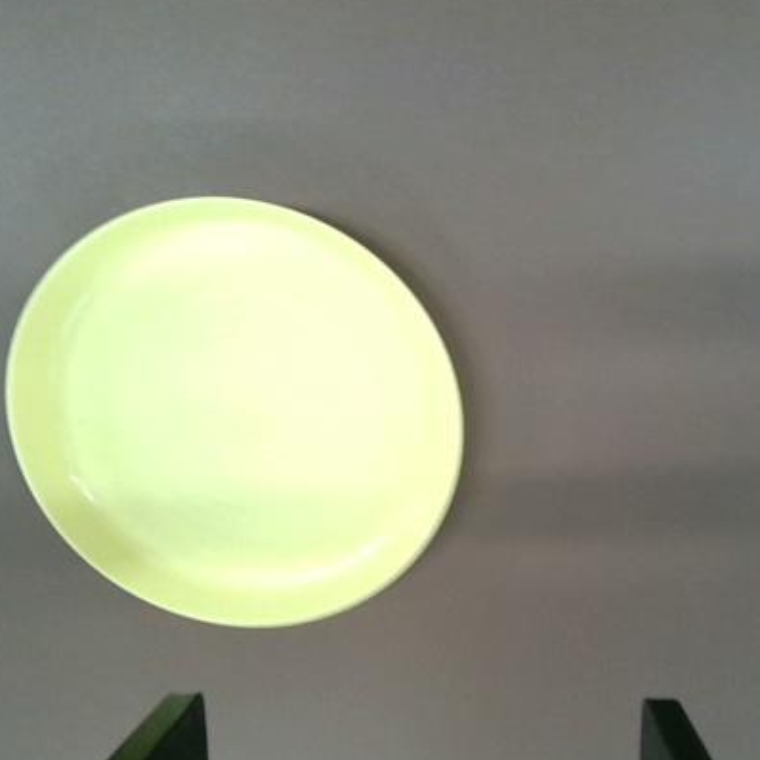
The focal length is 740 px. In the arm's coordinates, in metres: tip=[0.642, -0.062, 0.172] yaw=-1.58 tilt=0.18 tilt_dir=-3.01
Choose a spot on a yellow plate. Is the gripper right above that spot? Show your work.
Yellow plate: at (232, 388)
Spot straight below the gripper: (441, 476)
Gap right in the picture: about -0.087 m
Gap up in the picture: about 0.039 m
Picture right, in the arm's axes = (cos(yaw), sin(yaw)) = (cos(-1.58), sin(-1.58)) = (-0.009, -1.000)
Picture up, in the arm's axes = (-sin(yaw), cos(yaw)) = (1.000, -0.009)
Move = gap right * picture right + gap up * picture up = -0.087 * (-0.009, -1.000) + 0.039 * (1.000, -0.009) = (0.040, 0.087) m
New position = tip + move = (0.642, -0.062) + (0.040, 0.087) = (0.682, 0.025) m
Distance to move = sqrt(0.040^2 + 0.087^2) = 0.096 m
Lined up (within 0.02 m)? 0.096 >= 0.02, so no
